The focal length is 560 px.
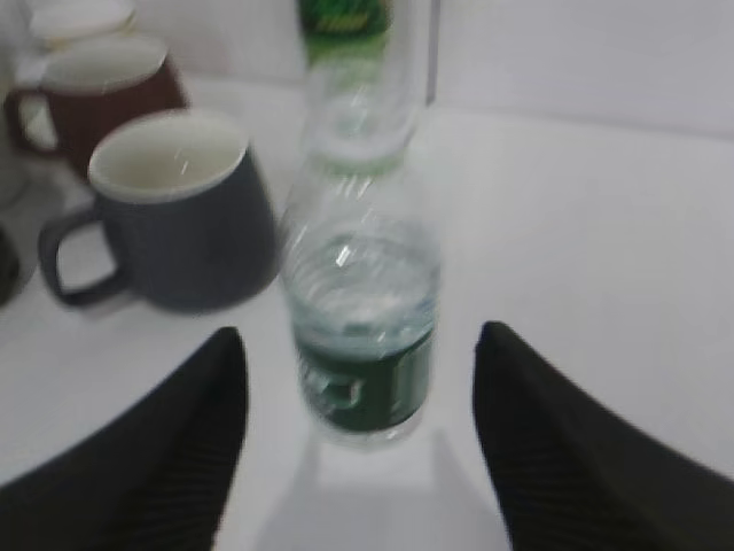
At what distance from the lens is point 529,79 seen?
1.533ft

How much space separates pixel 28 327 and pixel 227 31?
362mm

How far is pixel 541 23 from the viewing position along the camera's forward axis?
17.31 inches

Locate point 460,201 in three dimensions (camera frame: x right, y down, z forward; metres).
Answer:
(0.059, -0.034, 0.363)

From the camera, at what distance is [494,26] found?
17.81 inches

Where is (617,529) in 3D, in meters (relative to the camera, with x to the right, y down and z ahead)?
(0.028, 0.031, 0.065)

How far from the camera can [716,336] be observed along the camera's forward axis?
0.887 ft

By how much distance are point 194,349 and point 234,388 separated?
17.3 centimetres

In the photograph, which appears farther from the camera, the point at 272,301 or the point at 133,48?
the point at 133,48

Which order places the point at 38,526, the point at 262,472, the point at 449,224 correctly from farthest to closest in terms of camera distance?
the point at 449,224 → the point at 262,472 → the point at 38,526

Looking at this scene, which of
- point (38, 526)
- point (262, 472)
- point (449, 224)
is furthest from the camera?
point (449, 224)

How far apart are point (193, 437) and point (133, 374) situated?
19.5cm

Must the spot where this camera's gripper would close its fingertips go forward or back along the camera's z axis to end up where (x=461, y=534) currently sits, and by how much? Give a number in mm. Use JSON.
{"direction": "forward", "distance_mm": 86}

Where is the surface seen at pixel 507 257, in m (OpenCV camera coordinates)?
(0.078, 0.002, 0.319)

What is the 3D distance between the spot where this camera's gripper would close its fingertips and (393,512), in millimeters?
118

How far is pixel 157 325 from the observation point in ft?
0.967

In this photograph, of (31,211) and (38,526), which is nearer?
(38,526)

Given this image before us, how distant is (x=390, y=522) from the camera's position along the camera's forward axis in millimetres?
211

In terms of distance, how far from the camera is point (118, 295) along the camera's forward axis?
31.3 cm

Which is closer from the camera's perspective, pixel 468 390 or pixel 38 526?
pixel 38 526

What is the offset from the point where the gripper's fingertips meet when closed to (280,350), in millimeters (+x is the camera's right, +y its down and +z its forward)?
(-43, 22, 155)

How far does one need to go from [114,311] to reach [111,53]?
211mm

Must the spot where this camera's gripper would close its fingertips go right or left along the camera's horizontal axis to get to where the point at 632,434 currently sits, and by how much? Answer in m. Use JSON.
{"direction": "right", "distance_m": 0.038}

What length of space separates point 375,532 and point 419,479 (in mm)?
26

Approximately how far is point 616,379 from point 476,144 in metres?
0.215

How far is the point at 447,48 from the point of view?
475 millimetres

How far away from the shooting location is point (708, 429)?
23.4cm
